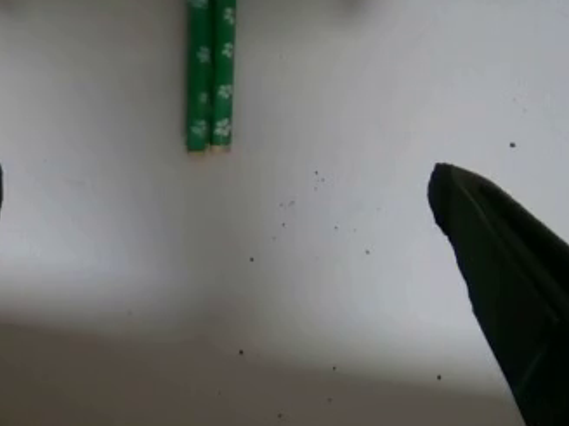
The distance from the camera to the spot at pixel x=177, y=206 comes out to 7.6 in.
As for the spot at pixel x=125, y=106 and the spot at pixel x=549, y=85, the farther away is the spot at pixel x=549, y=85.
The distance between the lens and the spot at pixel x=307, y=250 is 8.3 in.
The image puts the spot at pixel x=59, y=64 at a depth of 6.3 in.
Measured from the camera, the spot at pixel x=356, y=134 is 7.6 in away.
